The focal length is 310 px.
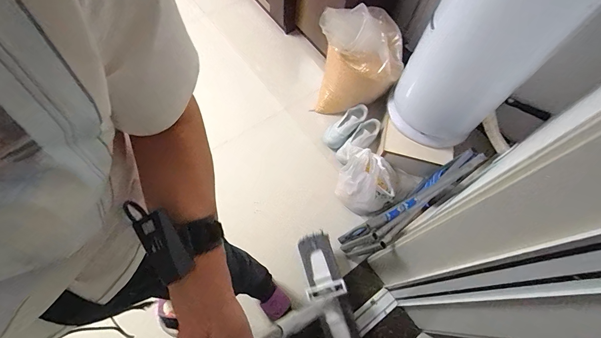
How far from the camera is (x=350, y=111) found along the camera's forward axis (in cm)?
148.3

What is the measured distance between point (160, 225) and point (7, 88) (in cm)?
17.8

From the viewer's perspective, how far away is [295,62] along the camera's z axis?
6.138ft

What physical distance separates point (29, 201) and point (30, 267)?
65 mm

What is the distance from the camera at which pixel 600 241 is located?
0.426 metres

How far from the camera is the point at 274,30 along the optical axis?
186.6cm

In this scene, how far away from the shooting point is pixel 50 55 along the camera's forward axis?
15.6 cm

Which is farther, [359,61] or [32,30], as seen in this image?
[359,61]

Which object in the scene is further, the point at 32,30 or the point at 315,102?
the point at 315,102

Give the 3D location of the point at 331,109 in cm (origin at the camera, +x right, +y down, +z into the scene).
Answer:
(15.2, -29.1, 153.5)

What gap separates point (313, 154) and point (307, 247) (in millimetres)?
489

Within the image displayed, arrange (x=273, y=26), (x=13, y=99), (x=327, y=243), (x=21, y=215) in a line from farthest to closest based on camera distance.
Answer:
(x=273, y=26) → (x=327, y=243) → (x=21, y=215) → (x=13, y=99)

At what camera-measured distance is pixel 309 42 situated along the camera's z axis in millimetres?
1711

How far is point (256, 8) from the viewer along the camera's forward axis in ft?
6.165

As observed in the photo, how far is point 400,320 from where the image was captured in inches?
47.41

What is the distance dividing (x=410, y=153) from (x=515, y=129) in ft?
1.549

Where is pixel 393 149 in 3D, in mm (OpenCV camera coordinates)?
(437, -93, 1478)

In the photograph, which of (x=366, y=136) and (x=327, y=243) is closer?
(x=327, y=243)

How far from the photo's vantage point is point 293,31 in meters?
1.754

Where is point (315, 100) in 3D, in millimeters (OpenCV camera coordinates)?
(77, -342, 1571)

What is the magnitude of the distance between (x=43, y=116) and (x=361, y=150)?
46.23 inches

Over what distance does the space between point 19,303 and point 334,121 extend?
1367 mm

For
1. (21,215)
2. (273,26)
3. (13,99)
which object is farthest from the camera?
(273,26)
